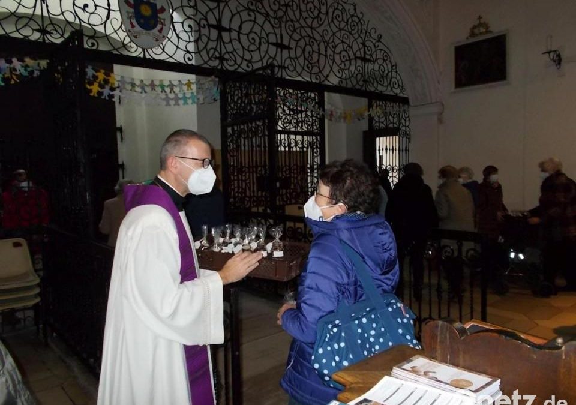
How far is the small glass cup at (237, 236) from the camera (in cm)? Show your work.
Opposite edges: (235, 224), (235, 246)
Physical size ≈ 17.2 cm
Size in the image = 246 - 224 = 22 px
Focal length ≈ 430 px
Distance from the camera = focal length · physical size / size in the image = 430 · 17.2 / 22 = 336.2 cm
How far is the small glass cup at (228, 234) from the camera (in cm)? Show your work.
Opposite edges: (228, 223), (227, 243)
Physical size ≈ 16.4 cm
Size in the image = √((228 - 227)² + (243 - 223)²) = 20 px
Distance from the camera = focal length · physical size / size in the image = 430 · 16.4 / 20 = 352.6 cm
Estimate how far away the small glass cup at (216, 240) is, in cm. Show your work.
Opposite edges: (216, 226), (216, 251)
Physical size ≈ 19.3 cm
Size in the image = 251 - 226 = 25 px
Distance from the camera = focal length · physical size / size in the image = 430 · 19.3 / 25 = 332.0 cm
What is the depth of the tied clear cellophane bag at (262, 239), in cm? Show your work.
Opposite edges: (262, 224), (262, 251)
Physical size ≈ 20.5 cm
Size in the image = 251 - 224 = 27 px
Distance from the camera = focal length · physical size / size in the image = 430 · 20.5 / 27 = 326.5 cm
